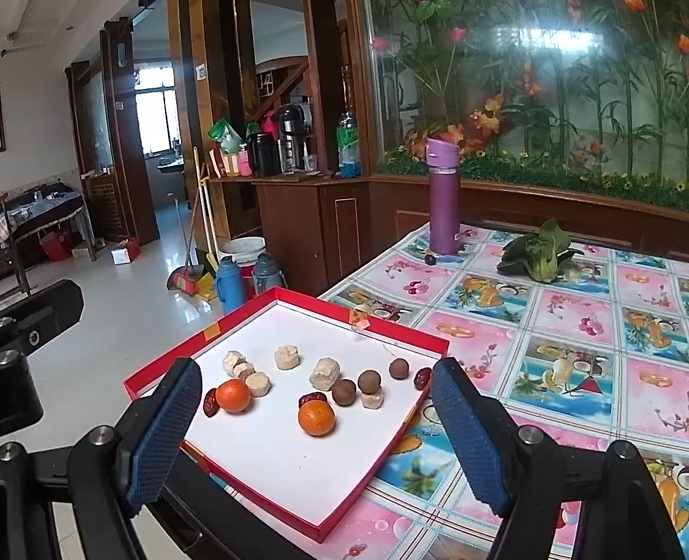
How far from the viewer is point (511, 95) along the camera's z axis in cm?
121.7

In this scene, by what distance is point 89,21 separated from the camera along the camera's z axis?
8.059 ft

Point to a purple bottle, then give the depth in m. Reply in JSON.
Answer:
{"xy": [443, 196], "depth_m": 0.660}

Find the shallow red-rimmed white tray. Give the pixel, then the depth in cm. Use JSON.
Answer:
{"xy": [261, 477], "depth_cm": 26.5}

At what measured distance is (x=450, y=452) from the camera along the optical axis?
11.38 inches

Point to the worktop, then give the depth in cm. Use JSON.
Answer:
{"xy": [612, 337], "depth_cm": 39.7}

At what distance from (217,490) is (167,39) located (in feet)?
19.31

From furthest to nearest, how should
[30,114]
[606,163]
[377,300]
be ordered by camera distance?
[30,114] > [606,163] > [377,300]

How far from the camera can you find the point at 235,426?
12.39 inches

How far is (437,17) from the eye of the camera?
1.21 m

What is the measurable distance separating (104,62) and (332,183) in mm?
3113

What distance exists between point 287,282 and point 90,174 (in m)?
3.55

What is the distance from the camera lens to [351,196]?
168.7cm

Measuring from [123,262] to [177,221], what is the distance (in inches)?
44.69

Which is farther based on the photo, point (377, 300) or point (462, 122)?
point (462, 122)

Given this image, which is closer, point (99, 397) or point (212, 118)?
point (99, 397)

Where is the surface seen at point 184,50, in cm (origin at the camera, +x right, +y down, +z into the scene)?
(-102.4, -150.3, 184.3)

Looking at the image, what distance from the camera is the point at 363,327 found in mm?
437

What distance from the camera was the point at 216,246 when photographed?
222.9cm

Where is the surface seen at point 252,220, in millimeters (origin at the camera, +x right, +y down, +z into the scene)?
(-623, -400, 2358)
